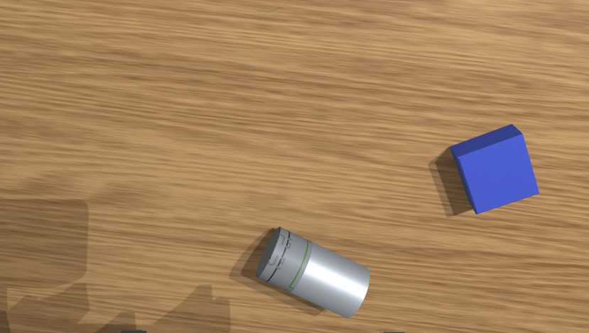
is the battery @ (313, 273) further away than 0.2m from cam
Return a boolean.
True
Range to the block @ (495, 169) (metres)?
0.271m
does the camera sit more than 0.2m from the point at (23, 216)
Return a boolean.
True
